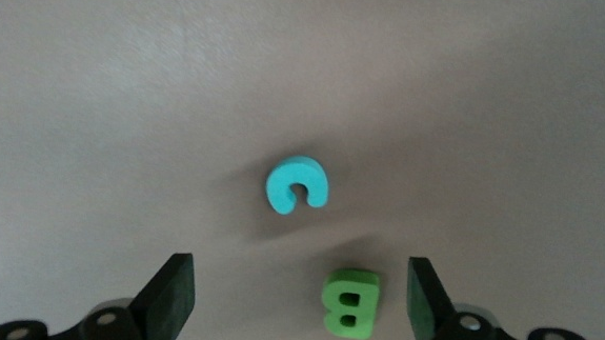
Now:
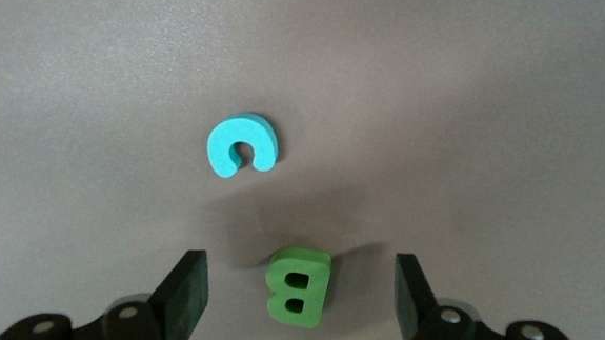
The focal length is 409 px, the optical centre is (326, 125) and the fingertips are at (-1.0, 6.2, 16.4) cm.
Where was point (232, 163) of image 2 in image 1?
[289, 201]
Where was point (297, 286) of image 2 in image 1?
[349, 304]
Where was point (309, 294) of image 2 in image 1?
[361, 310]
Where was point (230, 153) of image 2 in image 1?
[287, 192]
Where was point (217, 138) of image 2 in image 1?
[275, 180]
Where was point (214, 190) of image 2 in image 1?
[273, 223]
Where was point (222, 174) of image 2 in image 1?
[280, 210]
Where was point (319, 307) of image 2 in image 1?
[370, 322]
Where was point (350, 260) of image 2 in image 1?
[397, 279]
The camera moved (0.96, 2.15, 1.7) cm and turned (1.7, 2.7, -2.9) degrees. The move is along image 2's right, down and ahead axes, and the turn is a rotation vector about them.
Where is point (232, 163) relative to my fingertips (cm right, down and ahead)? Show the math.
Match in image 1: (289, 201)
Lens distortion: small
Without the rotation = (289, 201) rotated by (-1.7, -2.7, 2.9) degrees = (265, 212)
Parallax in y = 212 - 163 = 49 px
Pixels from centre = 212 - 125 = 87 px
Depth = (focal length * move down - pixels from centre * move ahead) / parallax = (409 * 2.15 - 87 * 1.7) / 49 = (879.35 - 147.9) / 49 = 731.45 / 49 = 14.9 cm
Right of the camera = (x - centre x) * depth / focal length = (232 - 326) * 14.9 / 409 = -3.4 cm
Down from the camera = (y - centre y) * depth / focal length = (163 - 125) * 14.9 / 409 = 1.4 cm
From the fingertips = (right, down, depth) - fingertips = (-3.4, 1.4, 14.9) - (-1.0, 6.2, 16.4) = (-2.4, -4.8, -1.5) cm
Between the fingers? no
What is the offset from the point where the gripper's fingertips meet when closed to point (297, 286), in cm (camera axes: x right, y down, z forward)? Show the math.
Match in image 1: (349, 304)
Lens distortion: small
Without the rotation = (349, 304) rotated by (-1.7, -2.7, 2.9) degrees = (320, 319)
Parallax in y = 319 - 286 = 33 px
Pixels from centre = 319 - 125 = 194 px
Depth = (focal length * move down - pixels from centre * move ahead) / parallax = (409 * 2.15 - 194 * 1.7) / 33 = (879.35 - 329.8) / 33 = 549.55 / 33 = 16.7 cm
Right of the camera = (x - centre x) * depth / focal length = (297 - 326) * 16.7 / 409 = -1.2 cm
Down from the camera = (y - centre y) * depth / focal length = (286 - 125) * 16.7 / 409 = 6.6 cm
From the fingertips = (right, down, depth) - fingertips = (-1.2, 6.6, 16.7) - (-1.0, 6.2, 16.4) = (-0.2, 0.4, 0.3) cm
Between the fingers? yes
